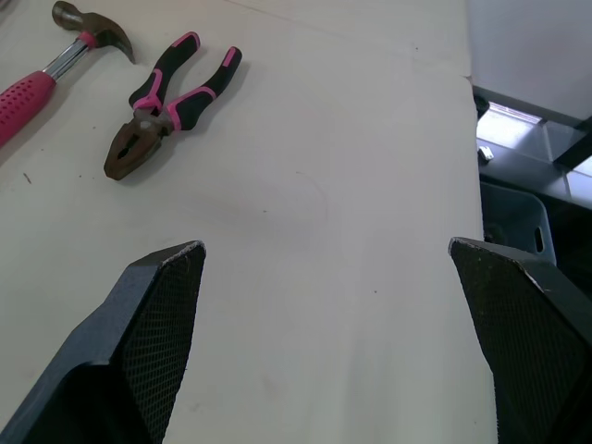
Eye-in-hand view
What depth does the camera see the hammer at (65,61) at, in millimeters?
264 mm
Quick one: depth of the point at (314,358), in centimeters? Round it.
20 cm
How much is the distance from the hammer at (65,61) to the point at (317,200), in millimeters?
214 mm
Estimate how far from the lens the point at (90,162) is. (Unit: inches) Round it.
9 in
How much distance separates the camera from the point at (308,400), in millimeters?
184 mm
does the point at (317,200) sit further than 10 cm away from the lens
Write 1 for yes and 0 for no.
1
